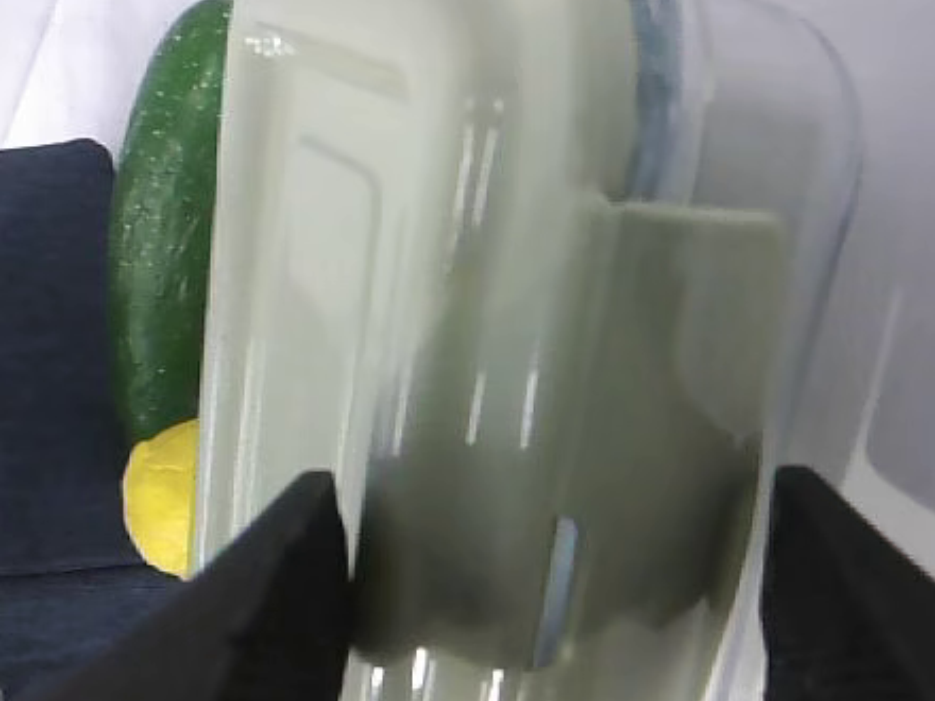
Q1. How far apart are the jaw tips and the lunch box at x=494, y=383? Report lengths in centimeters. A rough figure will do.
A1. 3 centimeters in a straight line.

